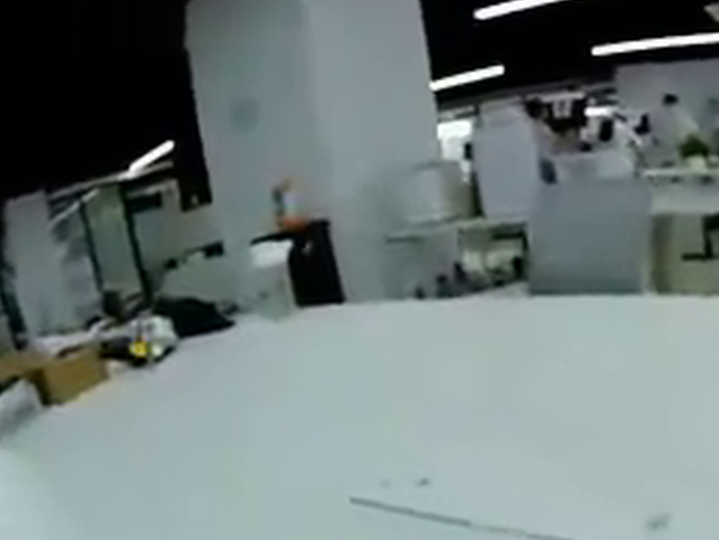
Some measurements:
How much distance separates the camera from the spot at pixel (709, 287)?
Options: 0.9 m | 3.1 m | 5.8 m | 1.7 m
3.1 m
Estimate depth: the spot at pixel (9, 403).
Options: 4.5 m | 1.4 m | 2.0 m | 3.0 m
1.4 m
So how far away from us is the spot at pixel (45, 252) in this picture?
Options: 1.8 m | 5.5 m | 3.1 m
5.5 m
